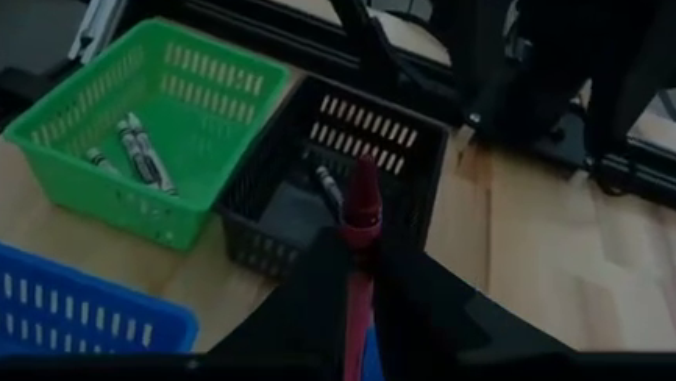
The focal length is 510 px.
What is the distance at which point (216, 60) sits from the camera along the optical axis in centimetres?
35.8

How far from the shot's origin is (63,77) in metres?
0.365

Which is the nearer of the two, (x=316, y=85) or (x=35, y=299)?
(x=35, y=299)

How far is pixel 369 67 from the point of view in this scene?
45.4cm

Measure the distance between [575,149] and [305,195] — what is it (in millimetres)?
256

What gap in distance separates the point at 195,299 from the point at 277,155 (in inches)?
4.36

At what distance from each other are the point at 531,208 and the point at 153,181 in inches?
11.48

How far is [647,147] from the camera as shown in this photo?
0.505 meters

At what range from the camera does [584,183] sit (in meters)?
0.467

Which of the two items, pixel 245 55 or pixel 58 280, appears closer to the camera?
pixel 58 280

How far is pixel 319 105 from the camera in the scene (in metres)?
0.375

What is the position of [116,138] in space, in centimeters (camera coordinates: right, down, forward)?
(-15.1, -3.6, 33.7)

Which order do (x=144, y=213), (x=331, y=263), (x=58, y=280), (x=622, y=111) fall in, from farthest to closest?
1. (x=144, y=213)
2. (x=58, y=280)
3. (x=622, y=111)
4. (x=331, y=263)

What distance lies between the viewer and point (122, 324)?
213 mm

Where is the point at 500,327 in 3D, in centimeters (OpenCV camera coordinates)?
(2.0, 1.7, 6.6)

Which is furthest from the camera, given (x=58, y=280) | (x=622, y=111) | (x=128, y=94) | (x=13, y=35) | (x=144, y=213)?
(x=13, y=35)

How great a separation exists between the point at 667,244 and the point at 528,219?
13.0 cm

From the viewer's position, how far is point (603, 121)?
0.444ft

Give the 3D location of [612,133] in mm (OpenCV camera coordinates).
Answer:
(69, -14, 130)

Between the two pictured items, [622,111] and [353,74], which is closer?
[622,111]

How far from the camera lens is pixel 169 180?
319mm

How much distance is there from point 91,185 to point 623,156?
45.7 centimetres

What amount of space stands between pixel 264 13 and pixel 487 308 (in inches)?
18.45
